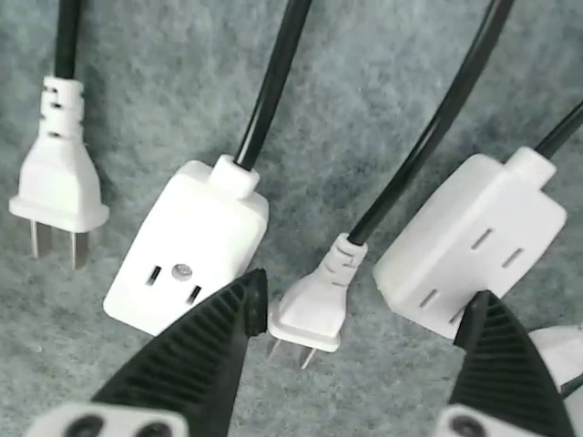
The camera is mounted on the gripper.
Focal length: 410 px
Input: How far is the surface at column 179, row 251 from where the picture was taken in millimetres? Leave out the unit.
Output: 115
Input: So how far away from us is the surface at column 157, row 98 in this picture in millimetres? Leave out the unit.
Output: 115
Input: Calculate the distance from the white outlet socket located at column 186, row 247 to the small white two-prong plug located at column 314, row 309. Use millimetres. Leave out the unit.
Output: 42
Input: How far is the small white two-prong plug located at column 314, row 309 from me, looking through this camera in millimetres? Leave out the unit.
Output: 124
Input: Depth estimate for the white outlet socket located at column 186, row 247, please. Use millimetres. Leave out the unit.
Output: 114
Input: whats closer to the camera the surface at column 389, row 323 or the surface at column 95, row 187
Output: surface at column 95, row 187
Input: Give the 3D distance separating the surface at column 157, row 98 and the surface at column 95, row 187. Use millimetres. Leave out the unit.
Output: 31
